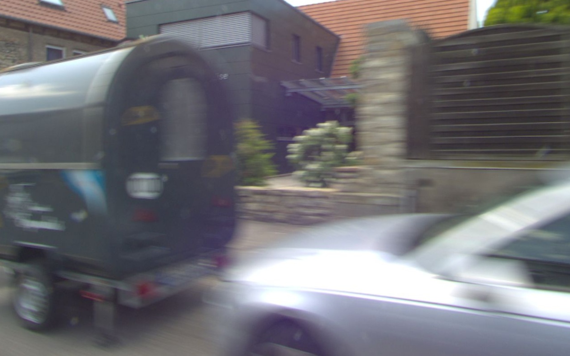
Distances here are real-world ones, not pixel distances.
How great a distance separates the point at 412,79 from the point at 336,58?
18.8 metres

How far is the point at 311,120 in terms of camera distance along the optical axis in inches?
851

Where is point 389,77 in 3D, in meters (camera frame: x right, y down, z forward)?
(1.57, -1.45, 6.51)

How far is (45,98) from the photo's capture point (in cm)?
365

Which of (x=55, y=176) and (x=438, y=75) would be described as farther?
(x=438, y=75)

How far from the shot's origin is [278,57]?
60.3ft

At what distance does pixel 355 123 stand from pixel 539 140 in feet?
56.4

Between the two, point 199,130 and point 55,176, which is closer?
point 55,176

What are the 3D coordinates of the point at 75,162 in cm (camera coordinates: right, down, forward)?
(-157, -12, 339)

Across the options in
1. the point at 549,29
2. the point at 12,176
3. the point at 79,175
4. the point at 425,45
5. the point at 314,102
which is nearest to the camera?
the point at 79,175

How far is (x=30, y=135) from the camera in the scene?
3.68 m

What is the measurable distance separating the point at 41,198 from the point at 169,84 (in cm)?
135

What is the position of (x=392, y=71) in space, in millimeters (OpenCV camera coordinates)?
(1612, -1535, 6491)

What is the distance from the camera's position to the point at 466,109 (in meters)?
6.07

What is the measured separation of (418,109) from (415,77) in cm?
69

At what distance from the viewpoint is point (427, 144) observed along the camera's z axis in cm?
637

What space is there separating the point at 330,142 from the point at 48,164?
5.57 meters

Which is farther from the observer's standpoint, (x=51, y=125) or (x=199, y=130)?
(x=199, y=130)

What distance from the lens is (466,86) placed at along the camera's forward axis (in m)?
6.05

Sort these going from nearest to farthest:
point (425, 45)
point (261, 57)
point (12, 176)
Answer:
point (12, 176) → point (425, 45) → point (261, 57)

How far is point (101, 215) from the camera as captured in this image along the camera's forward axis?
324 cm

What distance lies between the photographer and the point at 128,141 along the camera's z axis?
3366mm

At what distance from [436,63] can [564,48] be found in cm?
161
